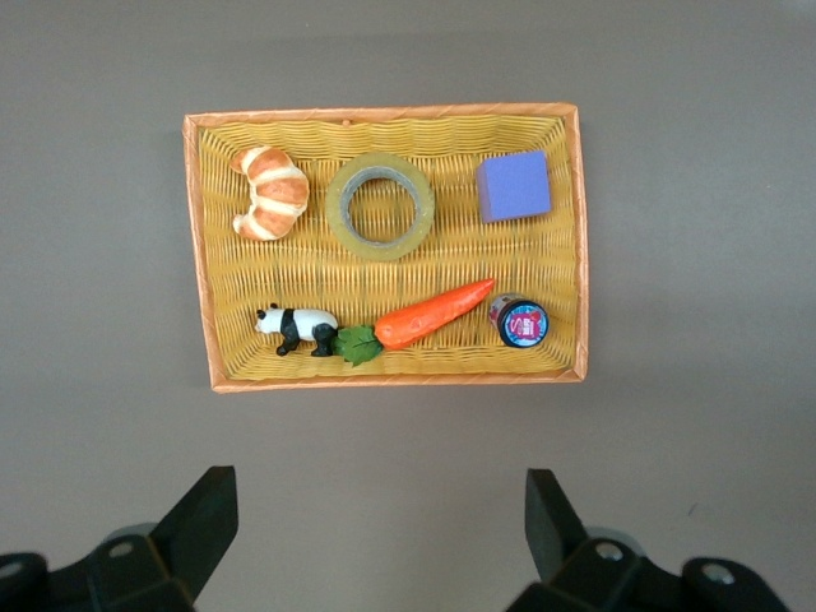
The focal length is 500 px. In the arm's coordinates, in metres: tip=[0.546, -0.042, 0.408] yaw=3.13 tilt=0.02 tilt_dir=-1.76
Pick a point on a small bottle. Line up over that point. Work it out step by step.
Small bottle: at (519, 319)
Going straight down, the gripper lands at: (402, 345)
Offset right in the image ≈ 0.116 m
Offset up in the image ≈ 0.030 m
Image right, in the arm's axes = (cos(yaw), sin(yaw)) = (cos(3.13), sin(3.13)) = (-1.000, 0.012)
Image up, in the arm's axes = (-sin(yaw), cos(yaw)) = (-0.012, -1.000)
Move = offset right × image right + offset up × image up = 0.116 × (-1.000, 0.012) + 0.030 × (-0.012, -1.000) = (-0.116, -0.029) m
New position = tip + move = (0.546, -0.042) + (-0.116, -0.029) = (0.430, -0.071) m
Distance to move = √((-0.116)² + (-0.029)²) = 0.120 m
Lined up before moving (within 0.02 m)? 0.120 ≥ 0.02, so no
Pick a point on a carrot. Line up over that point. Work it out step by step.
Carrot: at (409, 324)
Going straight down, the gripper lands at: (402, 345)
Offset right in the image ≈ 0.009 m
Offset up in the image ≈ 0.022 m
Image right, in the arm's axes = (cos(yaw), sin(yaw)) = (cos(3.13), sin(3.13)) = (-1.000, 0.012)
Image up, in the arm's axes = (-sin(yaw), cos(yaw)) = (-0.012, -1.000)
Move = offset right × image right + offset up × image up = 0.009 × (-1.000, 0.012) + 0.022 × (-0.012, -1.000) = (-0.009, -0.022) m
New position = tip + move = (0.546, -0.042) + (-0.009, -0.022) = (0.537, -0.064) m
Distance to move = √((-0.009)² + (-0.022)²) = 0.024 m
Lined up before moving (within 0.02 m)? 0.024 ≥ 0.02, so no
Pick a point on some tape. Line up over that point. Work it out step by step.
Tape: at (370, 166)
Going straight down, the gripper lands at: (402, 345)
Offset right in the image ≈ -0.029 m
Offset up in the image ≈ 0.186 m
Image right, in the arm's axes = (cos(yaw), sin(yaw)) = (cos(3.13), sin(3.13)) = (-1.000, 0.012)
Image up, in the arm's axes = (-sin(yaw), cos(yaw)) = (-0.012, -1.000)
Move = offset right × image right + offset up × image up = -0.029 × (-1.000, 0.012) + 0.186 × (-0.012, -1.000) = (0.027, -0.186) m
New position = tip + move = (0.546, -0.042) + (0.027, -0.186) = (0.573, -0.228) m
Distance to move = √(0.027² + (-0.186)²) = 0.188 m
Lined up before moving (within 0.02 m)? 0.188 ≥ 0.02, so no
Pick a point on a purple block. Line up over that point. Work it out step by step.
Purple block: at (514, 185)
Going straight down, the gripper lands at: (402, 345)
Offset right in the image ≈ 0.114 m
Offset up in the image ≈ 0.161 m
Image right, in the arm's axes = (cos(yaw), sin(yaw)) = (cos(3.13), sin(3.13)) = (-1.000, 0.012)
Image up, in the arm's axes = (-sin(yaw), cos(yaw)) = (-0.012, -1.000)
Move = offset right × image right + offset up × image up = 0.114 × (-1.000, 0.012) + 0.161 × (-0.012, -1.000) = (-0.116, -0.160) m
New position = tip + move = (0.546, -0.042) + (-0.116, -0.160) = (0.430, -0.202) m
Distance to move = √((-0.116)² + (-0.160)²) = 0.198 m
Lined up before moving (within 0.02 m)? 0.198 ≥ 0.02, so no
